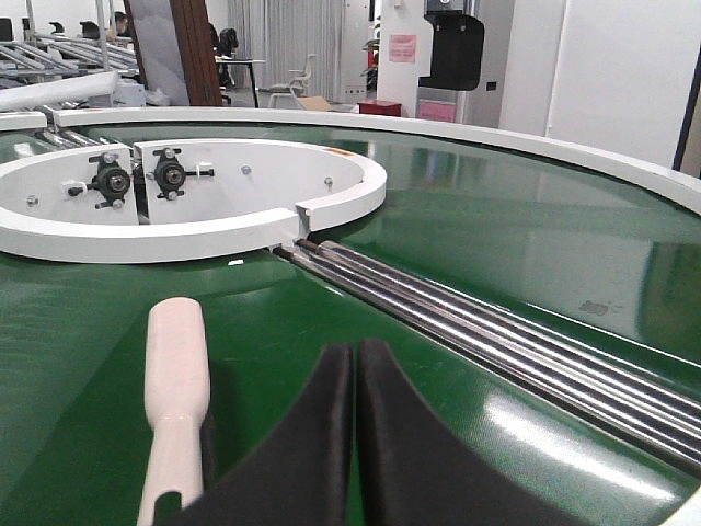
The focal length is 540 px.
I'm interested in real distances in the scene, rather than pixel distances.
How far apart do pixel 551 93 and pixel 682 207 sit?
2.783 m

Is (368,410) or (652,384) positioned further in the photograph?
(652,384)

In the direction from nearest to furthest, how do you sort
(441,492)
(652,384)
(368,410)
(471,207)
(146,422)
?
(441,492) < (368,410) < (146,422) < (652,384) < (471,207)

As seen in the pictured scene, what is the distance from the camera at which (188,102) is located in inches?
82.07

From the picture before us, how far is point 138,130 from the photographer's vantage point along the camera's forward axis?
1.471 m

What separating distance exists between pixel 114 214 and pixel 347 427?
1064mm

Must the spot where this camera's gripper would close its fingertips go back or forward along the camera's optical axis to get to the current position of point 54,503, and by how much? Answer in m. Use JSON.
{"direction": "forward", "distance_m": 0.188}

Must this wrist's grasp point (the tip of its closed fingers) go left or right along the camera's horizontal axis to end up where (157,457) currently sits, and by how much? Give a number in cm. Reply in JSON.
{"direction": "left", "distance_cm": 8.8}

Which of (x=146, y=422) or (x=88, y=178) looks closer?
(x=146, y=422)

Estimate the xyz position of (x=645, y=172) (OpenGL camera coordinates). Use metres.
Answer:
(0.551, 0.136, -1.029)

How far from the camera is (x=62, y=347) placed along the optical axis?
45.8cm

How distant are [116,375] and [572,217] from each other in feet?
2.270

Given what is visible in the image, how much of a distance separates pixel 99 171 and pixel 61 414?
73.0 centimetres

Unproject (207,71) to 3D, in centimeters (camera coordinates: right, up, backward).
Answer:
(-53.7, 64.6, -202.8)

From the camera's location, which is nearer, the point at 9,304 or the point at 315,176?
the point at 9,304

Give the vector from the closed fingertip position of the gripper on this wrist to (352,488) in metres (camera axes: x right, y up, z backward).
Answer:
(0.000, -0.114, -0.203)

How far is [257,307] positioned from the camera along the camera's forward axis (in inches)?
21.09

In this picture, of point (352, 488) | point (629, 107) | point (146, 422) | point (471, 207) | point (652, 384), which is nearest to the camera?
point (352, 488)

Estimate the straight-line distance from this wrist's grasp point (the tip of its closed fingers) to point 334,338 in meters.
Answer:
0.371

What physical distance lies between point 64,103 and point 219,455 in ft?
6.177

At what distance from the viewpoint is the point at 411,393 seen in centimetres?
9.1

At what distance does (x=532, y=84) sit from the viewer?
11.529 ft

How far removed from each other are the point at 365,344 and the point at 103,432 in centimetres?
31.9

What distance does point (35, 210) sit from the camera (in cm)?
88.8

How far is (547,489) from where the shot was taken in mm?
330

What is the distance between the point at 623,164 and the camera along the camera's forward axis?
3.575 feet

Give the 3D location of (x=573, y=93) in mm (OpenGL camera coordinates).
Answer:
(1364, 935, -3375)
